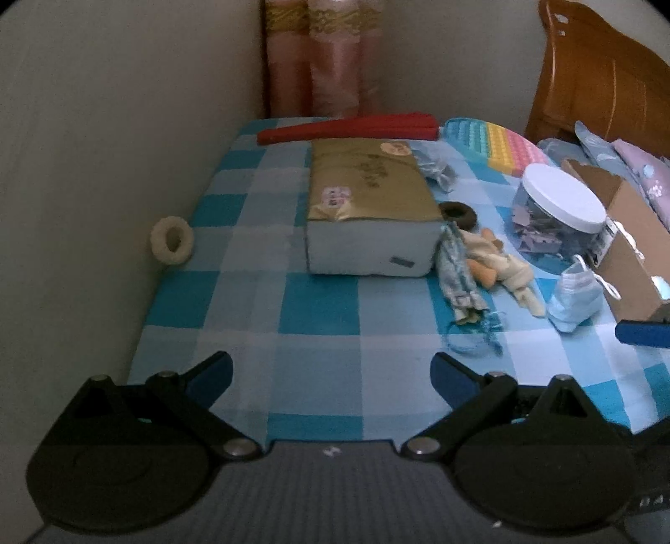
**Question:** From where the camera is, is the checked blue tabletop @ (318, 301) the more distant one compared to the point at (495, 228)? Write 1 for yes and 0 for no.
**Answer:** 0

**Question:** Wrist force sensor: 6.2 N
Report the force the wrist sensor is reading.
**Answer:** The wrist force sensor reads 6.2 N.

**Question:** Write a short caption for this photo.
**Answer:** Household items on a checked cloth

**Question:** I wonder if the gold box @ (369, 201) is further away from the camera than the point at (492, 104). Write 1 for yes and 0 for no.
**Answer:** 0

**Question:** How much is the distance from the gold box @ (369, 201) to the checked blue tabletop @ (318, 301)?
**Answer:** roughly 0.081 metres

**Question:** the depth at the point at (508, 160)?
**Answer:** It's about 0.393 metres away.

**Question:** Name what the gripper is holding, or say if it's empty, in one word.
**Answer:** Nothing

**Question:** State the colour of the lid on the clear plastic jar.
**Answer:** White

